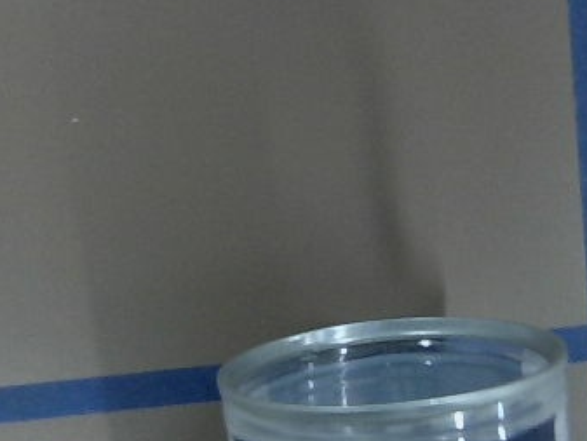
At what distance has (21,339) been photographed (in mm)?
218

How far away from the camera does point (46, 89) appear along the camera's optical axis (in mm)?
214

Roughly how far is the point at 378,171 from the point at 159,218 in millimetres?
59

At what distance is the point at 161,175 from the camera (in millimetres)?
214

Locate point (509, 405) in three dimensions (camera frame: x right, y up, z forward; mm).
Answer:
(40, -34, 147)

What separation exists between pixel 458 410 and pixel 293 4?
4.56 inches

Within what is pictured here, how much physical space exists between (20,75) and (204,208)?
58 mm

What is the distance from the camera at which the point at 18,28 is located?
21.3 centimetres

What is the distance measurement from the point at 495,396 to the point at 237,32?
0.379 ft

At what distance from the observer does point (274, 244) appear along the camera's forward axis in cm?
21.3

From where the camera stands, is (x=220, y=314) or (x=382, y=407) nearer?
(x=382, y=407)

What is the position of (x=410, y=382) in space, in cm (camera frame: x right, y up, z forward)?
(2.9, -4.0, 19.6)

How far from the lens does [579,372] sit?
0.212m

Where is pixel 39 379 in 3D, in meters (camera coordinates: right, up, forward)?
(-0.068, -0.042, 0.218)

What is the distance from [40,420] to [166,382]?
1.40 inches

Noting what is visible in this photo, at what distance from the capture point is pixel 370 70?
0.210 metres

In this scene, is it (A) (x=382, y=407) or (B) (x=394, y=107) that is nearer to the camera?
(A) (x=382, y=407)

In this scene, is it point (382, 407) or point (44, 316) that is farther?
point (44, 316)

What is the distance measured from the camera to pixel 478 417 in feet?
0.466

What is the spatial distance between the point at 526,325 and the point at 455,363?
24mm

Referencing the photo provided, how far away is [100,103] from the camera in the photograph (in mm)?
214
